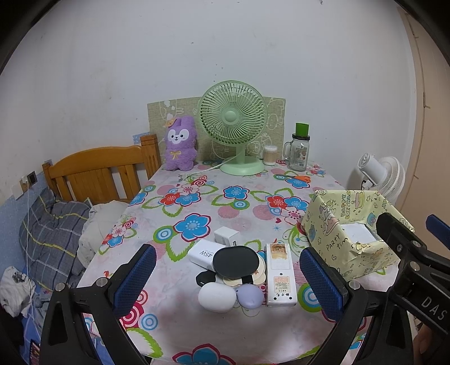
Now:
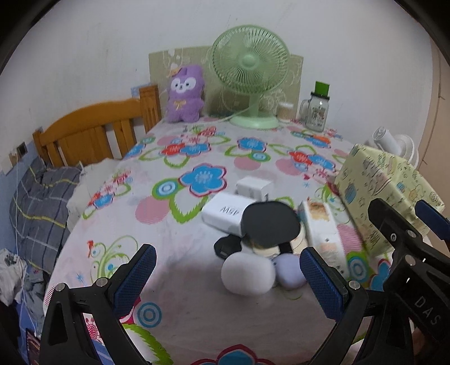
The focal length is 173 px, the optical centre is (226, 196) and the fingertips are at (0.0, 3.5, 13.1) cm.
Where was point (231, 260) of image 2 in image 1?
[205, 287]
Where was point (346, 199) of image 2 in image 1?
[309, 237]
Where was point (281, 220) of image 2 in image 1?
[243, 260]
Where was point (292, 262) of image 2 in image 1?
[251, 290]
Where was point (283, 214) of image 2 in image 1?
[246, 255]
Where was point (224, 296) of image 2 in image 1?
[201, 312]
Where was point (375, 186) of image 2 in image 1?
[326, 228]
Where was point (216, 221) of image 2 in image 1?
[198, 261]
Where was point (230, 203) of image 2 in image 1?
[207, 248]
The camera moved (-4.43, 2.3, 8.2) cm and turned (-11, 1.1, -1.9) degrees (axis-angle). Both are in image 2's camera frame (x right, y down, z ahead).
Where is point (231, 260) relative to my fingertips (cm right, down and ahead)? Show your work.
In image 1: (205, 287)
Lens distortion: too large to triangulate
Depth ≈ 16.5 cm
Right of the camera ≈ 0.5 cm
Down from the camera ≈ 6.5 cm
From the fingertips = (right, down, depth) − fingertips = (0.5, 6.5, 16.5) − (0.0, 3.5, 13.1) = (0.5, 3.0, 3.4) cm
Between the fingers? no
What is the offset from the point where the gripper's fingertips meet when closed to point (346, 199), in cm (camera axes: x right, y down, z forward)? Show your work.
In image 1: (309, 237)
Lens distortion: too large to triangulate
Depth ≈ 24.5 cm
Right of the camera ≈ 20.3 cm
Down from the camera ≈ 0.5 cm
From the fingertips = (right, down, depth) − fingertips = (20.3, 0.5, 24.5) − (0.0, 3.5, 13.1) = (20.3, -3.0, 11.4) cm
Between the fingers? no
